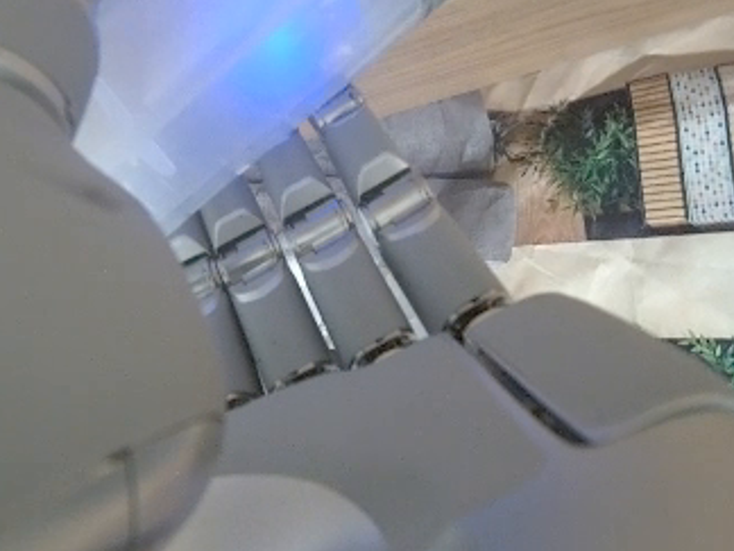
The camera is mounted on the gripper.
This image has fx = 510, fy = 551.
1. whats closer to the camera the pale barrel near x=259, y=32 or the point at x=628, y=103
The pale barrel near x=259, y=32.
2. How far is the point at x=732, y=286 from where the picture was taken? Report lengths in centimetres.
42.8 cm.
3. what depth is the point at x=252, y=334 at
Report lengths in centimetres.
11.4 cm.
